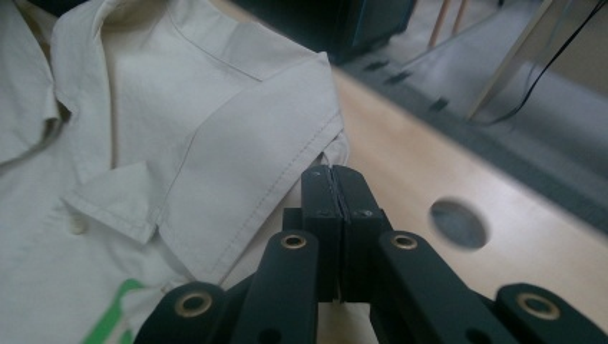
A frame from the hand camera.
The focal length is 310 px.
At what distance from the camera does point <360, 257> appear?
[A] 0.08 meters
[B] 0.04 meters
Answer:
[A]
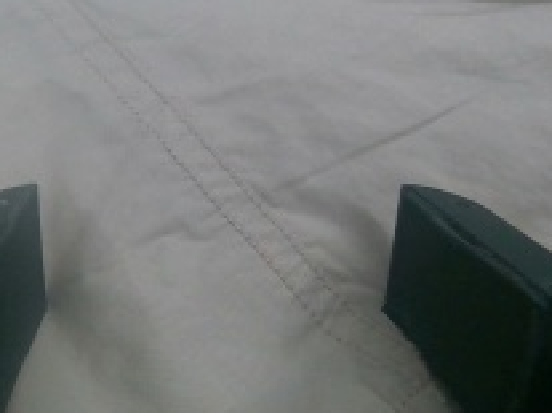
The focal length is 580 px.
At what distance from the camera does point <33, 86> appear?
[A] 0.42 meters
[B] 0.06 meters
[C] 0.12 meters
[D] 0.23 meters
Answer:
[C]
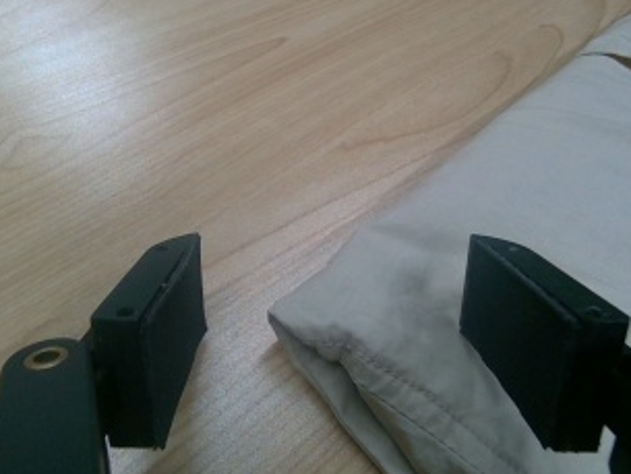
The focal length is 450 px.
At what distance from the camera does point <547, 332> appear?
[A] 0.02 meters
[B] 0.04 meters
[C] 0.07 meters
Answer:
[C]
